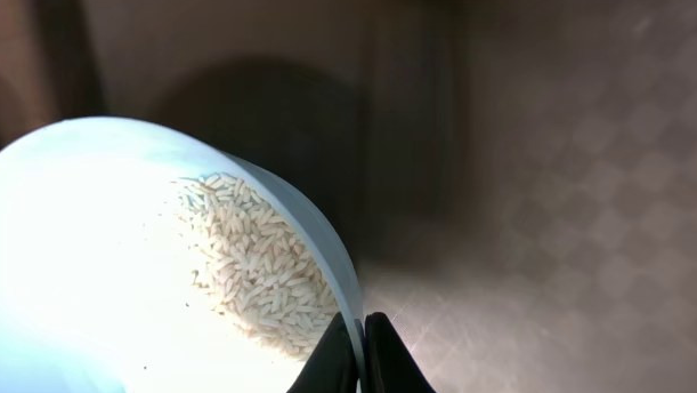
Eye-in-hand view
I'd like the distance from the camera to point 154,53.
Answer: ~147 millimetres
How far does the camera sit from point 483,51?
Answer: ~131 millimetres
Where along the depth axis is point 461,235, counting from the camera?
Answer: ~137 millimetres
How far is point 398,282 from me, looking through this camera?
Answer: ~141 millimetres
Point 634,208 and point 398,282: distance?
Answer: ~88 millimetres
